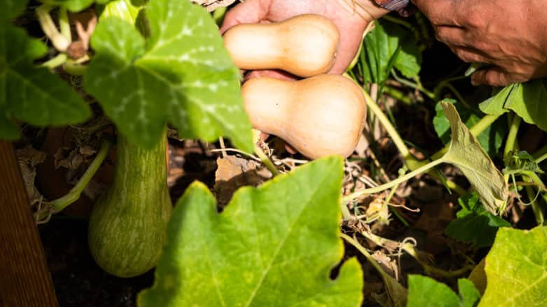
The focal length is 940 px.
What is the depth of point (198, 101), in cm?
69.4
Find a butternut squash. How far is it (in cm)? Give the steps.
Pixel: (307, 112)
Edges: (241, 96), (363, 124)
Apparent size = √((363 - 241)² + (124 - 96)²) = 125 px
True size ≈ 11.9 cm
Distance from the camera = focal length · true size / apparent size = 940 · 11.9 / 125 = 89.5 cm
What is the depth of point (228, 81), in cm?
70.4
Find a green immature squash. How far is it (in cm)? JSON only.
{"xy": [131, 182], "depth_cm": 84.6}
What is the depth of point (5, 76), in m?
0.700
